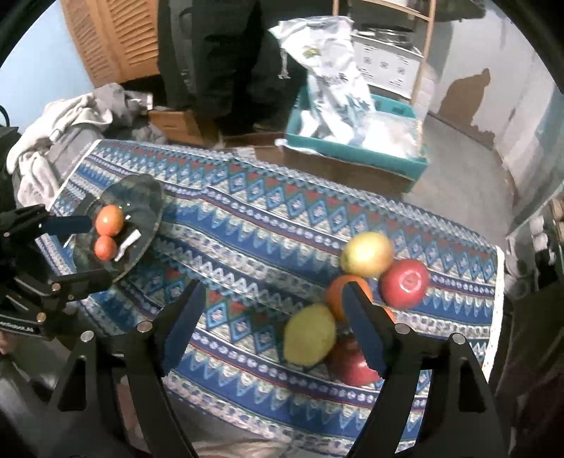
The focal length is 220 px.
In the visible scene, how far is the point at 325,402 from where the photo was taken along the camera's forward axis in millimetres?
208

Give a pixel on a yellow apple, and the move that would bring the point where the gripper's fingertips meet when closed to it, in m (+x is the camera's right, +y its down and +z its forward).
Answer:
[367, 254], offset (0.116, -0.004, 0.123)

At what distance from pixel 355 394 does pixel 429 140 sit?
1.316 m

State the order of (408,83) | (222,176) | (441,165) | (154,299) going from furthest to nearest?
(441,165), (408,83), (222,176), (154,299)

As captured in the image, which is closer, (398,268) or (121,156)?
(398,268)

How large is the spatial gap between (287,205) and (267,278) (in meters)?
0.122

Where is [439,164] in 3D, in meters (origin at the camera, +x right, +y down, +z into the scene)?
(0.877, -0.332, 0.863)

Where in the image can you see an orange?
(337, 295)

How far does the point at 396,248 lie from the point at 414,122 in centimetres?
28.3

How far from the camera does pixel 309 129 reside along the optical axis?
51.5 centimetres

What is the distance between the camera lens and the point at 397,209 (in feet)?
1.047

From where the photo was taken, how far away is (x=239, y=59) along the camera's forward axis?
1.503 ft

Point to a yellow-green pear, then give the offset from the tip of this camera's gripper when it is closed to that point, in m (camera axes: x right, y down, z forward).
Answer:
[309,338], offset (0.039, 0.085, 0.085)

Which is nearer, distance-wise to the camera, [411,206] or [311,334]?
[311,334]

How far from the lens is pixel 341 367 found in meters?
0.201

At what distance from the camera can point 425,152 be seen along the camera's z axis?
1.326ft

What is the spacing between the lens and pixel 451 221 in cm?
29.9

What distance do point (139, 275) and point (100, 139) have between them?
1.841 ft

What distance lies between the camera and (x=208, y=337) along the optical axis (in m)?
0.263

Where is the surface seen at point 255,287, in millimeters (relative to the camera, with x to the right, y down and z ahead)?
(-25, 85, 300)
